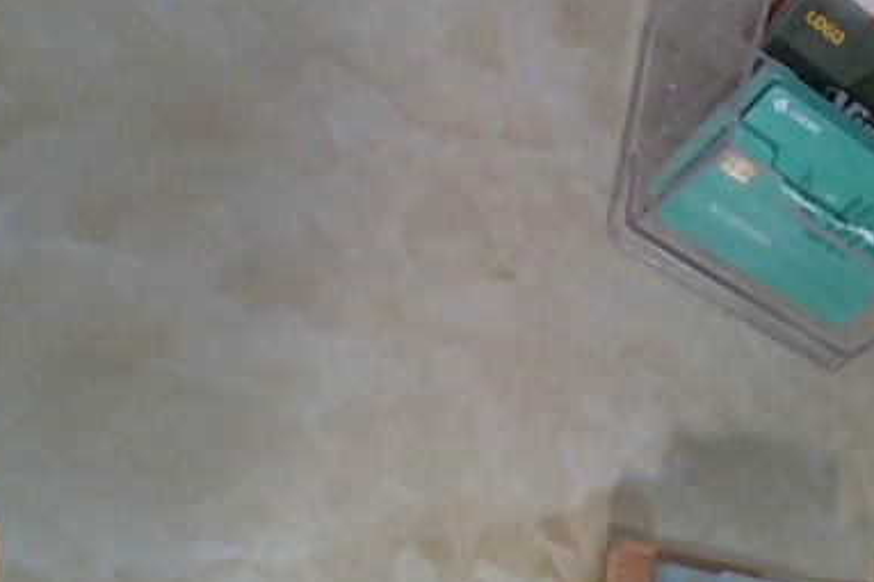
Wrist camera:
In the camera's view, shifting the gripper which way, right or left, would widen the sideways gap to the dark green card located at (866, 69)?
Left
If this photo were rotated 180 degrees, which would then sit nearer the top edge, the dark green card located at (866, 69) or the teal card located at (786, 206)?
The teal card
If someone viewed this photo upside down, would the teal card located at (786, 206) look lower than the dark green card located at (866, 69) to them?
No
